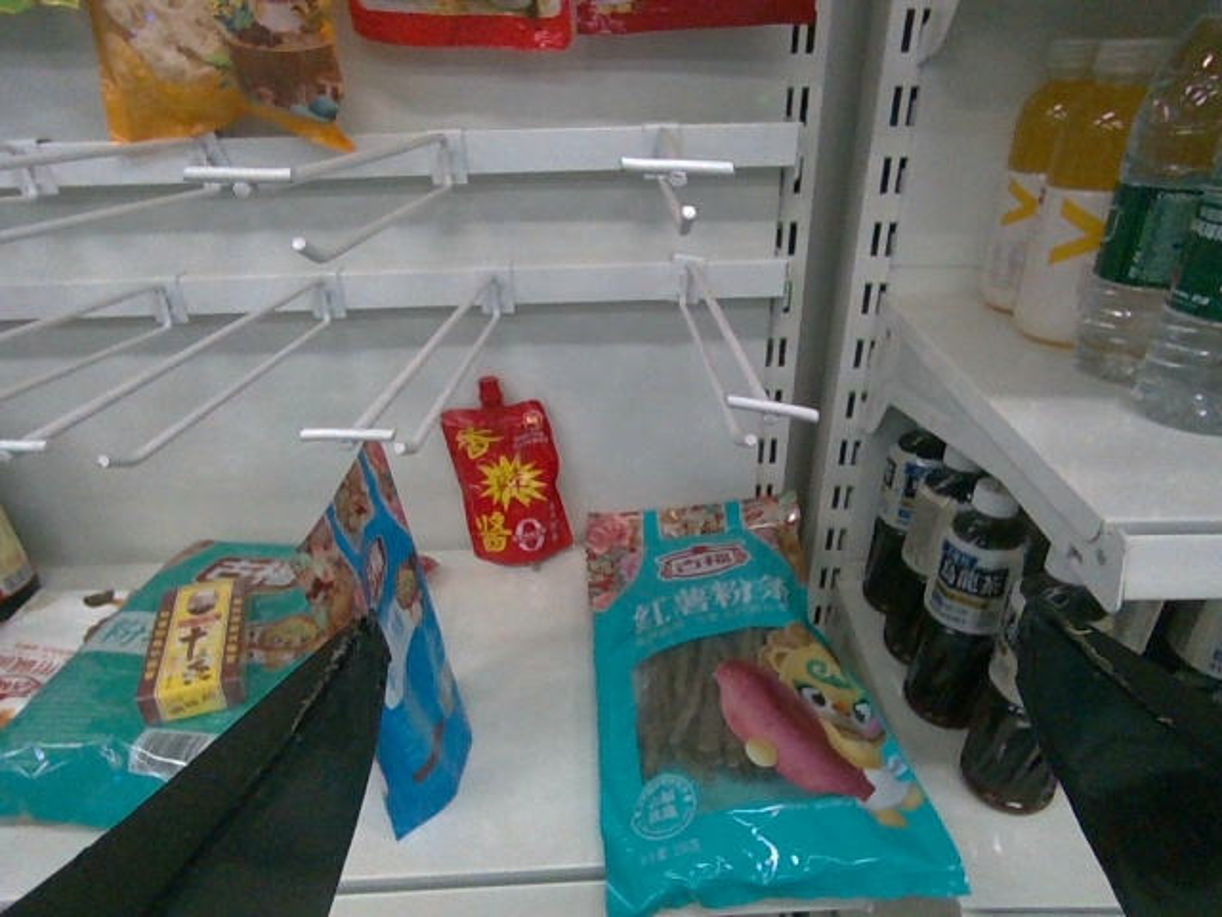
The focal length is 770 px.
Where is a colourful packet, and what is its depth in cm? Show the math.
Location: (188, 67)
Opposite edges: (102, 75), (338, 75)
Span in the image = 338 − 102 = 236 px
Actual span ≈ 15.3 cm
Depth = focal length × actual span ÷ span in the image = 770 × 15.3 ÷ 236 = 49.9 cm
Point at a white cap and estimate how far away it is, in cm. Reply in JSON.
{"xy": [990, 497], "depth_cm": 53.3}
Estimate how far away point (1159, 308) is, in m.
0.43
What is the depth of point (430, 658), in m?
0.51
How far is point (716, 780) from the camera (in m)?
0.46
